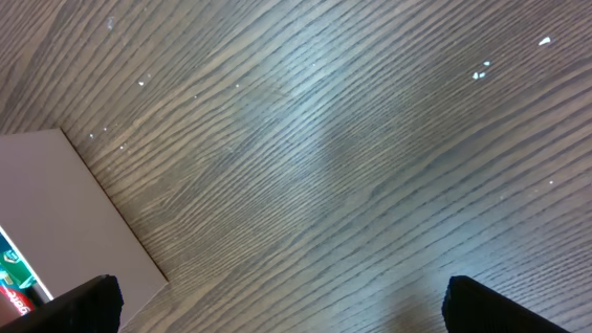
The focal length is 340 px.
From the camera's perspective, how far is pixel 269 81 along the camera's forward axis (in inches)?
10.67

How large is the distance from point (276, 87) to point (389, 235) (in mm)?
150

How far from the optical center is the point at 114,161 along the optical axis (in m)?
0.313

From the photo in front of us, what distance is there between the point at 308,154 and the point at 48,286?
21.3 cm

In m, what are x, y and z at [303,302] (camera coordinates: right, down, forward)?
(0.006, 0.123, 0.307)

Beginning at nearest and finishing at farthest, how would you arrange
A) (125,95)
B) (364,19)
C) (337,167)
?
1. (364,19)
2. (337,167)
3. (125,95)

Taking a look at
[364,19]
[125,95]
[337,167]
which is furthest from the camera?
[125,95]

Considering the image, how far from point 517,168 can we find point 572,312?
122 millimetres

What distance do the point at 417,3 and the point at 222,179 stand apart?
0.664 feet

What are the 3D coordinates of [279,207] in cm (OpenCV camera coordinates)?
(-1.5, 3.6, 29.3)

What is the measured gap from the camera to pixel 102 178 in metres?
0.320

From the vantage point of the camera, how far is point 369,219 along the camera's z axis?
11.04 inches

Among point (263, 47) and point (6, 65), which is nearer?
point (263, 47)

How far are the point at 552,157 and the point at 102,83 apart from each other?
0.366 meters

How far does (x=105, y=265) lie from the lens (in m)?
0.278

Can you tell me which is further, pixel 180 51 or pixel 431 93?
pixel 180 51

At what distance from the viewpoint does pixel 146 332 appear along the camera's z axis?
1.150 ft

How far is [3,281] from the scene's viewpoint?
1.106 feet

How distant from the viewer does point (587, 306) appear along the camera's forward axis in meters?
0.263

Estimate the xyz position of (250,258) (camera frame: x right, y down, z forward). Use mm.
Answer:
(-41, 84, 308)

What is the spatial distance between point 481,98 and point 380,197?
0.100 metres

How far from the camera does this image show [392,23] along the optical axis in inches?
9.72
